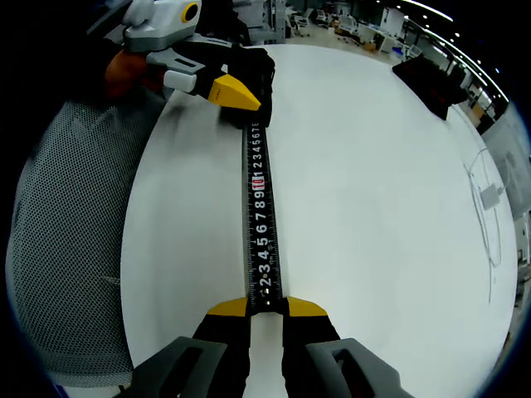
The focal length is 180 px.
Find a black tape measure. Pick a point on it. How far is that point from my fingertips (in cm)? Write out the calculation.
Where the fingertips would meet: pixel (272, 291), depth: about 12.5 cm
Black tape measure: pixel (264, 286), depth: about 10.9 cm
Ahead = object depth - fingertip depth = 10.9 - 12.5 = -1.6 cm
Right of the fingertips: about -0.6 cm
Down from the fingertips: about -1.2 cm
Distance = sqrt(ahead^2 + right^2 + down^2) = sqrt((-1.6)^2 + (-0.6)^2 + (-1.2)^2) = 2.1 cm
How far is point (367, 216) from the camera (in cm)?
14.5
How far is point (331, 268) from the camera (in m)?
0.132
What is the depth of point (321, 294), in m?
0.125
